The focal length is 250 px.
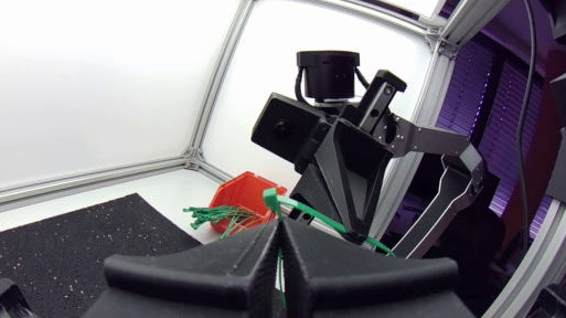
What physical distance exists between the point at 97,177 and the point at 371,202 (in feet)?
2.242

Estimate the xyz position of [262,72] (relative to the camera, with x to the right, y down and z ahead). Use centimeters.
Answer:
(-7.5, -31.0, 85.7)

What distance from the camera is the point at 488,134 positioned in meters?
1.903

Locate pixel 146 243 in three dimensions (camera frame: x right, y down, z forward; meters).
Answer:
(-0.289, 0.180, 0.452)

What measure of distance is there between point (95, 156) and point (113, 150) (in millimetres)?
65

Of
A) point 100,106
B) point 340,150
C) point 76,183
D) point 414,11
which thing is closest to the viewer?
point 340,150

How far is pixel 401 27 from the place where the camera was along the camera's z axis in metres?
0.670

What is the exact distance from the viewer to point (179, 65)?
722 mm

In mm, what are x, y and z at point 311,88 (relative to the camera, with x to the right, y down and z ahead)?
(30, -72, 250)

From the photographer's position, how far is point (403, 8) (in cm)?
60.9

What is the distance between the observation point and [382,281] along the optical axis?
38mm

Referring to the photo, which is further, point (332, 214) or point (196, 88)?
point (196, 88)

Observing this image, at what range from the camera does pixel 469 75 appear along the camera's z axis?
2.005 metres

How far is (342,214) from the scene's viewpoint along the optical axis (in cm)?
12.1

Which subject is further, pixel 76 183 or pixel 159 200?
pixel 159 200

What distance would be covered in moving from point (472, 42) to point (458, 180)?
271.5 centimetres

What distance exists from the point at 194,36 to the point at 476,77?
270.9 cm

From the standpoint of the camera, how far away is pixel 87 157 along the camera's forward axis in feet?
1.738

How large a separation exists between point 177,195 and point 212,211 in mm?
218

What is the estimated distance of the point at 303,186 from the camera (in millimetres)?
175

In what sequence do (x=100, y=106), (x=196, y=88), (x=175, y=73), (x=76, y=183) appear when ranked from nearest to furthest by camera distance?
1. (x=76, y=183)
2. (x=100, y=106)
3. (x=175, y=73)
4. (x=196, y=88)

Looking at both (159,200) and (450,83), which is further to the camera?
(450,83)

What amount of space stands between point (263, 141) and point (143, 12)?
0.586m
